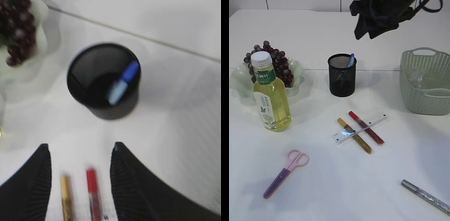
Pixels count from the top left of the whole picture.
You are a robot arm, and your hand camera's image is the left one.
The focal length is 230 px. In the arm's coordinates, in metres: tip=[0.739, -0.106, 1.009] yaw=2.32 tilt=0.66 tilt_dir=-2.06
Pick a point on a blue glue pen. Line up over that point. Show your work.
Blue glue pen: at (122, 83)
Going straight down, the gripper lands at: (112, 146)
Offset right in the picture ≈ 0.021 m
Offset up in the picture ≈ 0.069 m
Picture right, in the arm's axes = (cos(yaw), sin(yaw)) = (cos(2.32), sin(2.32)) = (-0.681, 0.732)
Picture up, in the arm's axes = (-sin(yaw), cos(yaw)) = (-0.732, -0.681)
Move = offset right * picture right + offset up * picture up = 0.021 * (-0.681, 0.732) + 0.069 * (-0.732, -0.681) = (-0.065, -0.032) m
New position = tip + move = (0.739, -0.106) + (-0.065, -0.032) = (0.674, -0.138) m
Length of the move = sqrt((-0.065)^2 + (-0.032)^2) = 0.072 m
Lined up before the move (within 0.02 m)? 0.072 >= 0.02, so no
